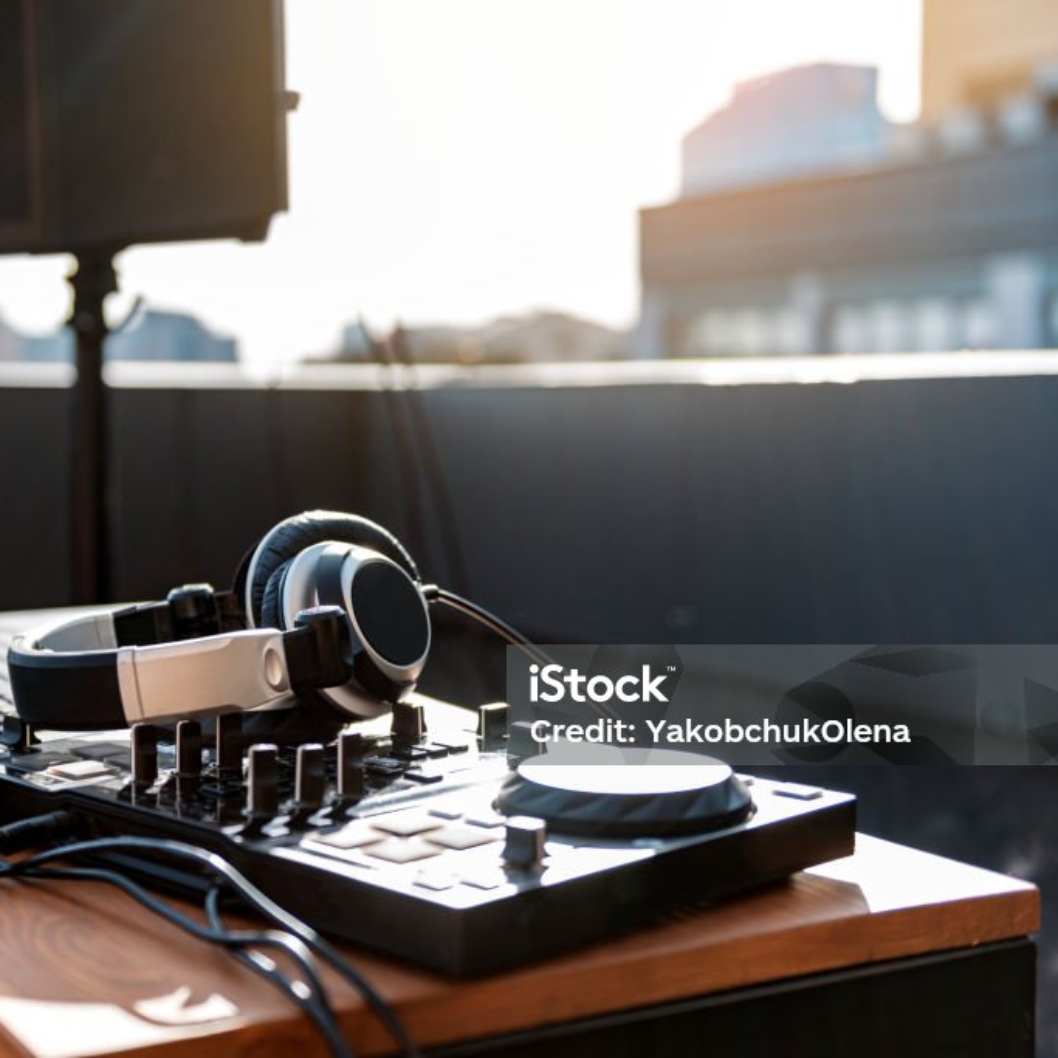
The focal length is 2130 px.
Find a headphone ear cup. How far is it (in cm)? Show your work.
Position in the image: (302, 539)
Opposite edges: (236, 575), (389, 530)
Apparent span = sqrt((389 - 236)**2 + (575 - 530)**2) = 159 px
True span ~ 8.6 cm
Distance = focal length * true span / apparent span = 2130 * 8.6 / 159 = 115.2 cm
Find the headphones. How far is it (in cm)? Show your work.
Position in the image: (242, 638)
Opposite edges: (11, 688), (426, 597)
Apparent span = sqrt((426 - 11)**2 + (688 - 597)**2) = 425 px
True span ~ 21.4 cm
Distance = focal length * true span / apparent span = 2130 * 21.4 / 425 = 107.3 cm
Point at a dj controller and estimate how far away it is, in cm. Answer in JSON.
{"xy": [431, 831], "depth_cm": 94.4}
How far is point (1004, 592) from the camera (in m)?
1.661
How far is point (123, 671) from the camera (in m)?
1.024
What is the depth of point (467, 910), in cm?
86.6
